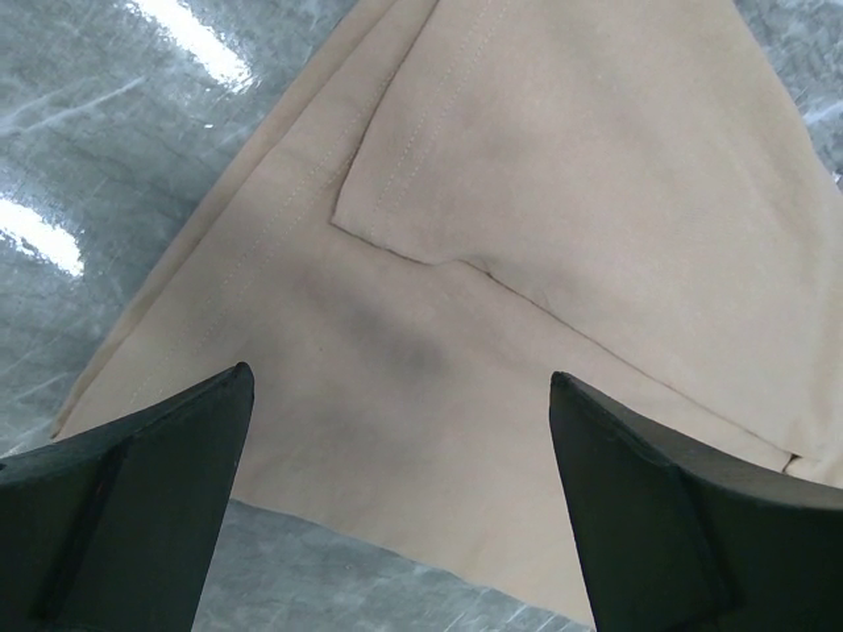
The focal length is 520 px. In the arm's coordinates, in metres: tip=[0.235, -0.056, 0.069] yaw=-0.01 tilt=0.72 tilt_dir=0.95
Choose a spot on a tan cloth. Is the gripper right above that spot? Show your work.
Tan cloth: pixel (399, 435)
Spot straight below the gripper: (335, 321)
Gap right in the picture ~ 0.027 m
Gap up in the picture ~ -0.058 m
Picture right, in the arm's axes = (cos(yaw), sin(yaw)) = (cos(-0.01), sin(-0.01)) = (1.000, -0.010)
Picture up, in the arm's axes = (-sin(yaw), cos(yaw)) = (0.010, 1.000)
Move = gap right * picture right + gap up * picture up = 0.027 * (1.000, -0.010) + (-0.058) * (0.010, 1.000) = (0.026, -0.058) m
Target = tip + move = (0.235, -0.056) + (0.026, -0.058) = (0.261, -0.114) m
Length of the move = sqrt(0.026**2 + (-0.058)**2) = 0.064 m
Lined up (within 0.02 m)? 0.064 >= 0.02, so no
